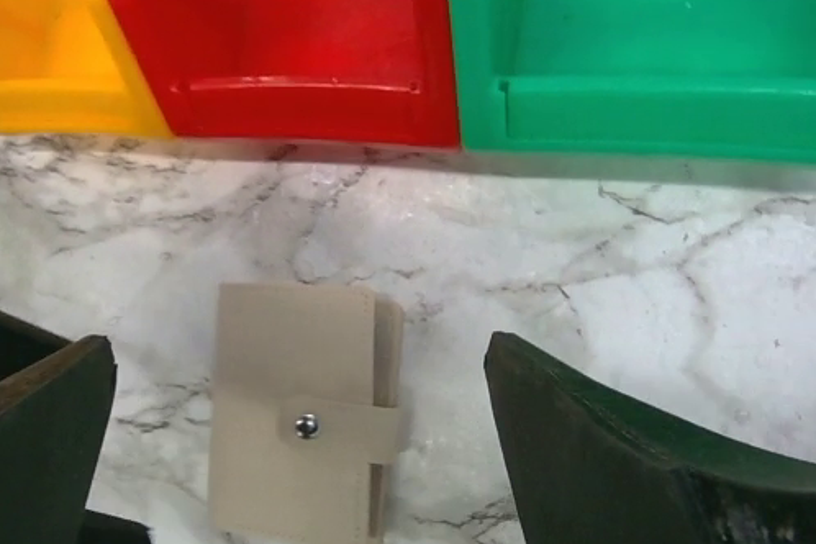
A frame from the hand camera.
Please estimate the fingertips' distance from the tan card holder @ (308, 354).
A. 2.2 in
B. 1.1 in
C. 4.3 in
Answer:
C
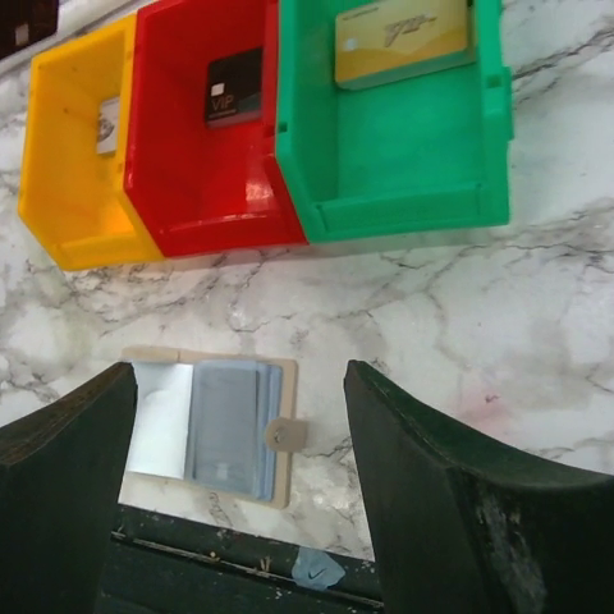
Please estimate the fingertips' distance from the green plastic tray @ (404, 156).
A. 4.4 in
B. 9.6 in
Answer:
B
